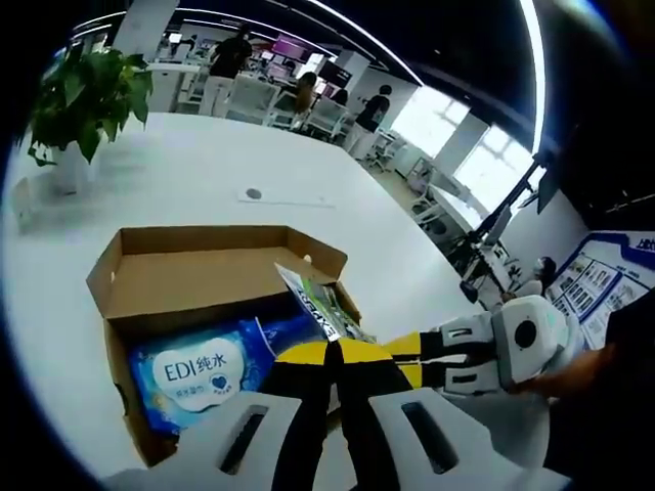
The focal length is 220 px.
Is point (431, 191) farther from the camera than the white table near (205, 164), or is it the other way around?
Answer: It would be point (431, 191).
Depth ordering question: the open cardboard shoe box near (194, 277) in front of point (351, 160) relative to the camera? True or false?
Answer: True.
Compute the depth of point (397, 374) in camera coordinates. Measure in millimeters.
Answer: That's 67mm.
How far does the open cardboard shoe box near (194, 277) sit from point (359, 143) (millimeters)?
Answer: Somewhere around 3826mm.
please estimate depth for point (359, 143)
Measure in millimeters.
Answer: The camera is 3535mm from point (359, 143).
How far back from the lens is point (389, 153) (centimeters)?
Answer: Roughly 462.9cm from the viewpoint.
